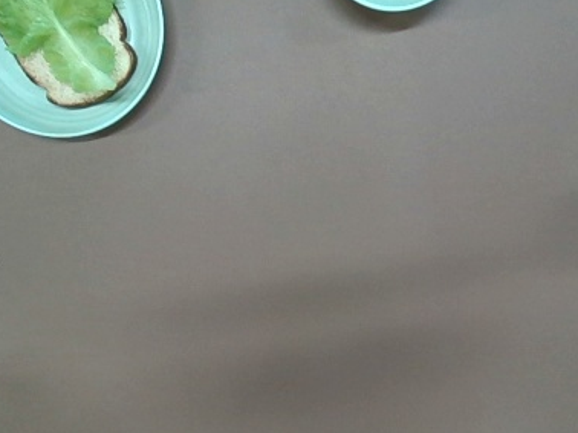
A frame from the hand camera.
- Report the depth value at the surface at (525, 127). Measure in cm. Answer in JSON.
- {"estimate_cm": 57}
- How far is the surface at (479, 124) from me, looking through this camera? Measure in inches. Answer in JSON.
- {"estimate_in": 22}
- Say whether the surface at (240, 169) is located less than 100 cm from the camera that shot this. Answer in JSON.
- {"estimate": true}
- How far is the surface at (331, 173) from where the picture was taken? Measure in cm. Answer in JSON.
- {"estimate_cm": 58}
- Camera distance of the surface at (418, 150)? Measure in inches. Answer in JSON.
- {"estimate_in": 23}
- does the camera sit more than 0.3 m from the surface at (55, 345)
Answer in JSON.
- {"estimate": true}
